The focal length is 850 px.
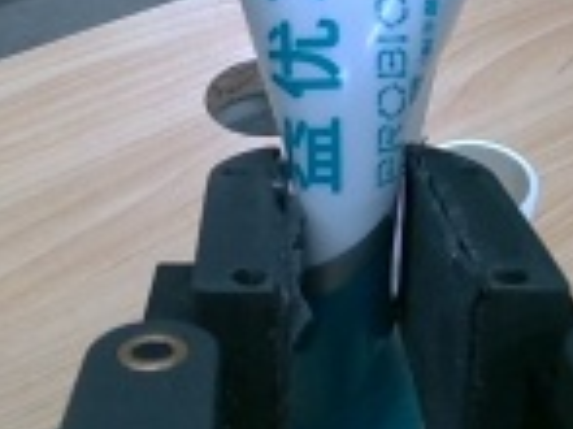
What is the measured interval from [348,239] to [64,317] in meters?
0.18

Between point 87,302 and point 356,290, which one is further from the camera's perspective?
point 87,302

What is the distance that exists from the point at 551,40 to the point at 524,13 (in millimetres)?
22

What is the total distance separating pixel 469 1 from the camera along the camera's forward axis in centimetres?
37.8

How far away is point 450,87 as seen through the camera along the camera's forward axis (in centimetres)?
33.5

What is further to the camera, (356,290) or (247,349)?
(356,290)

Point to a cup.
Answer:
[500, 165]

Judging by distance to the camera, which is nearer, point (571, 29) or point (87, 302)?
point (87, 302)

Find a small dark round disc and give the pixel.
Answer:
[235, 99]

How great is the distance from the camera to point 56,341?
0.828 feet

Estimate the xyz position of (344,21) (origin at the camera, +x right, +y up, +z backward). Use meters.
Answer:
(0.006, 0.019, -0.081)

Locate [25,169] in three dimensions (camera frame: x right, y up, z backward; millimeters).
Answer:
(-95, 17, -306)

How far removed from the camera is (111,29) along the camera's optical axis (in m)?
0.37

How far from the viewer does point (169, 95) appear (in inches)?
13.17

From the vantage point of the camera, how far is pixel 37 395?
24.0 cm

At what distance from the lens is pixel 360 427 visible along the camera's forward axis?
0.323ft

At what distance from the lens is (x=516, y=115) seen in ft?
1.05

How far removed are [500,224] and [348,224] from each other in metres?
0.02

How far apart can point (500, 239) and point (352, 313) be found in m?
0.02
